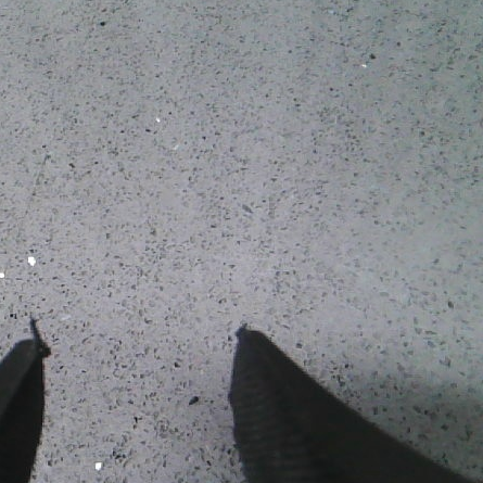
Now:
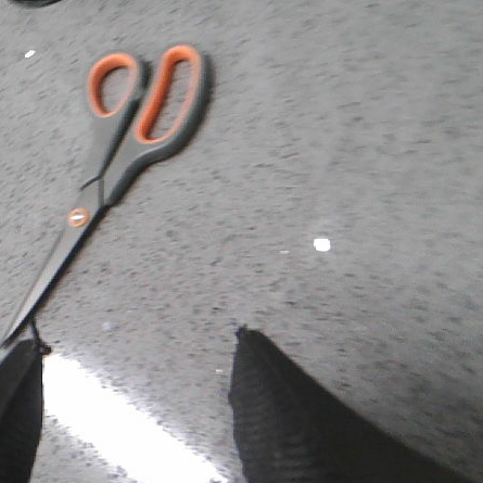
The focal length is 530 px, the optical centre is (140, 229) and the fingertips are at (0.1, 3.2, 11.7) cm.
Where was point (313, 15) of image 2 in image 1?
[6, 86]
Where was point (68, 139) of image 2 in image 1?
out of view
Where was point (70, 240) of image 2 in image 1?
out of view
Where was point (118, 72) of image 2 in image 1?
out of view
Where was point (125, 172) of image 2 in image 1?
out of view
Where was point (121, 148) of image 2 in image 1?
out of view
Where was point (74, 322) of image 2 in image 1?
out of view
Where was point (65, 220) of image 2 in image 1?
out of view
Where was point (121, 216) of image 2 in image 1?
out of view
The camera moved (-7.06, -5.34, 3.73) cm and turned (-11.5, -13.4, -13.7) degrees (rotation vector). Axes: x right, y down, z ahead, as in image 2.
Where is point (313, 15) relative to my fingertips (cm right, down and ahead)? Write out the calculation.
Match in image 1: (6, 86)
Lens distortion: small
Without the rotation = (6, 86) rotated by (11.5, 13.4, 13.7) degrees = (179, -46)
Disparity in x = 179 - 313 = -134 px
Pixels from centre = 179 - 140 = 39 px
Depth = (focal length · move right - pixels from centre · move ahead) / disparity = (530 · (-7.06) - 39 · 3.73) / (-134) = (-3741.8 - 145.47) / (-134) = -3887.27 / (-134) = 29.0 cm
Right of the camera ≈ 9.3 cm
Down from the camera ≈ -11.6 cm
From the fingertips = (right, down, depth) - fingertips = (9.3, -11.6, 29.0) - (0.1, 3.2, 11.7) = (9.2, -14.8, 17.3) cm
Between the fingers? no
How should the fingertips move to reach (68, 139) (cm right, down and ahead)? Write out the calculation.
Match in image 1: out of view, so can't triangulate
Estimated depth ≈ 31.7 cm
Right of the camera = (x - centre x) · depth / focal length = (68 - 140) · 31.7 / 530 = -4.3 cm
Down from the camera = (y - centre y) · depth / focal length = (139 - 229) · 31.7 / 530 = -5.4 cm
From the fingertips = (right, down, depth) - fingertips = (-4.3, -5.4, 31.7) - (0.1, 3.2, 11.7) = (-4.4, -8.6, 20.0) cm
Between the fingers? no
